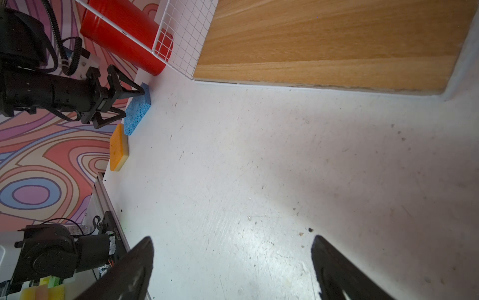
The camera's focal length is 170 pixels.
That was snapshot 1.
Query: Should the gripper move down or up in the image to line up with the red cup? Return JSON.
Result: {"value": "up"}
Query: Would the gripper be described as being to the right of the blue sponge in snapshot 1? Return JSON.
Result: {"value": true}
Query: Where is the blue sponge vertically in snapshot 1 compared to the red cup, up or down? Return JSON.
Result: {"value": "down"}
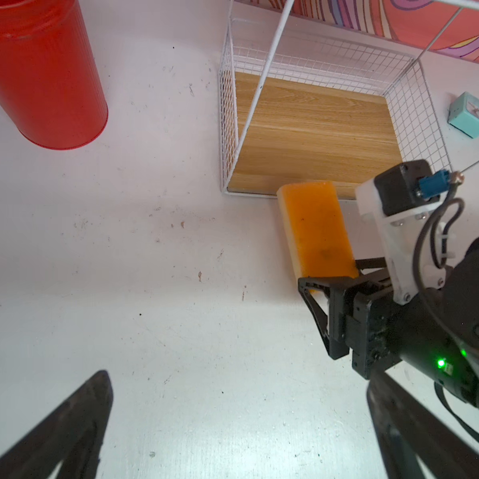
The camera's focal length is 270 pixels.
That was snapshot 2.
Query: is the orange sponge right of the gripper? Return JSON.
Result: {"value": true}
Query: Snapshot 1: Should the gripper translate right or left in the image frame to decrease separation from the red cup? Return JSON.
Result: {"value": "left"}
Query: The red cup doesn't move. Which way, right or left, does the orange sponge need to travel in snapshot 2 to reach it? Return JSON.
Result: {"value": "left"}
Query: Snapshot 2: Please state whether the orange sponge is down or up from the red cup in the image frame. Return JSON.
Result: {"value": "down"}
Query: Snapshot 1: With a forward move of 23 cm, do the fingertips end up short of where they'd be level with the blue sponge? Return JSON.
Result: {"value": true}
